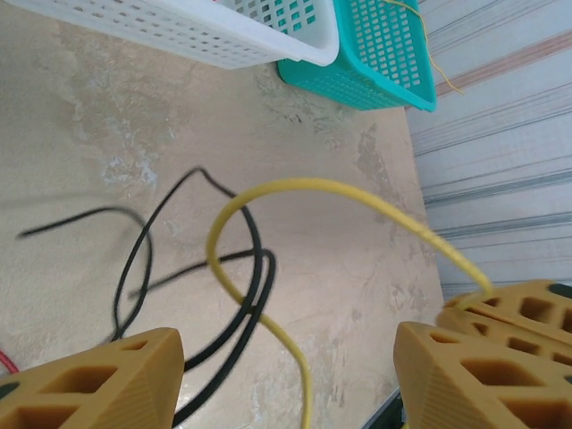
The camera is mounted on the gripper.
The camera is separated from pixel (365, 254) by 484 mm.
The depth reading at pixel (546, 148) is 613 mm.
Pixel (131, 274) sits 243 mm from the camera.
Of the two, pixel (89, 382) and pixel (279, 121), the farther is pixel (279, 121).
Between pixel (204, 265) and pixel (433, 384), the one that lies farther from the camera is pixel (204, 265).
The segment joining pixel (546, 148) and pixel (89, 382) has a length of 758 mm.
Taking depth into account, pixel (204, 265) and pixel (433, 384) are 237 mm apart.
